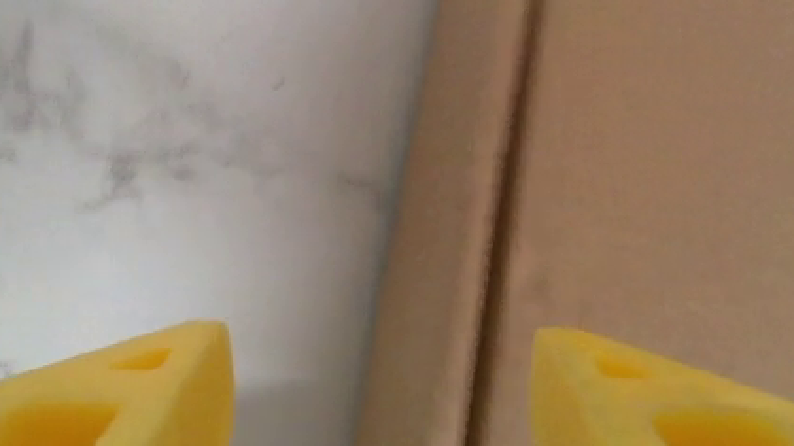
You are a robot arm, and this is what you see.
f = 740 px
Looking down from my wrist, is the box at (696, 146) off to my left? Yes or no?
No
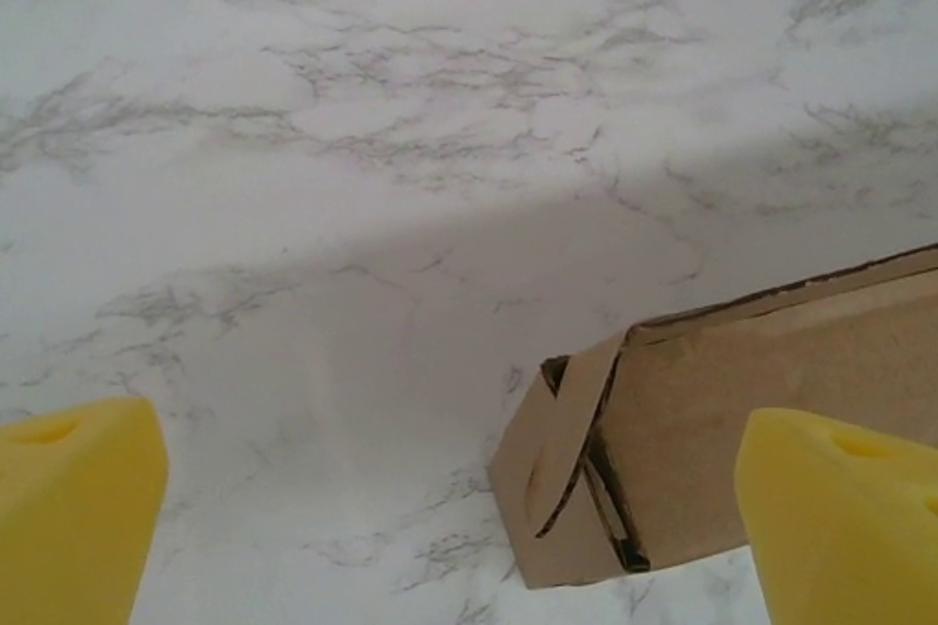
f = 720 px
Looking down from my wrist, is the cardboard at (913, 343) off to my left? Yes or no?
No
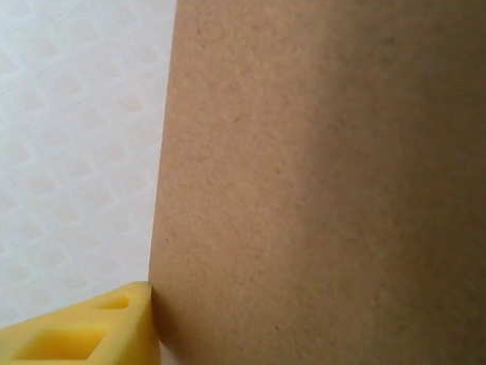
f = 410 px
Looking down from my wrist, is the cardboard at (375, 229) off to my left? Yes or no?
No
